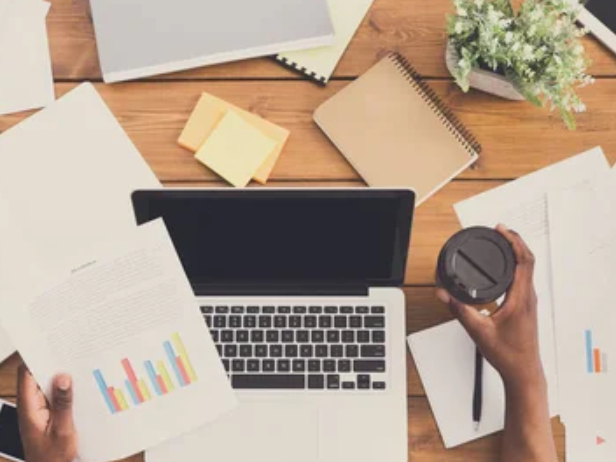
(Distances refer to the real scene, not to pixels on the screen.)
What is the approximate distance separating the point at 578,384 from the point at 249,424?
17.6 inches

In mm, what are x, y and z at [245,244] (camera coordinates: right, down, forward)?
(-81, 17, 1036)

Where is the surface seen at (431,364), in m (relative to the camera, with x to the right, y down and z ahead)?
(0.17, 0.18, 1.10)

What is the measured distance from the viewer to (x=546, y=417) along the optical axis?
3.42ft

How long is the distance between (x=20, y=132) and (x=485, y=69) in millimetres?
660

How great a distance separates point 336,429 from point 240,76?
1.70 feet

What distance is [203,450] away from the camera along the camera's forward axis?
106cm

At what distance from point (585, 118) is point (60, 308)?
776mm

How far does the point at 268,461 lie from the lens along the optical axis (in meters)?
1.06

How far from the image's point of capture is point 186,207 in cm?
101

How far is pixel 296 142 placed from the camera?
3.78ft

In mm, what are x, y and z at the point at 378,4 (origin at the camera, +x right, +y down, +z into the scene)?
(104, -334, 1189)

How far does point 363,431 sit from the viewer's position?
1.07m

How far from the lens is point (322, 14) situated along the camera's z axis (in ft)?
3.80

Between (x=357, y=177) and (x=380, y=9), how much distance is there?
26cm

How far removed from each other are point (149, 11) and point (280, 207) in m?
0.38

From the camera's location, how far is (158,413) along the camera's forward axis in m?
1.05

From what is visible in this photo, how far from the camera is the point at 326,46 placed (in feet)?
3.84
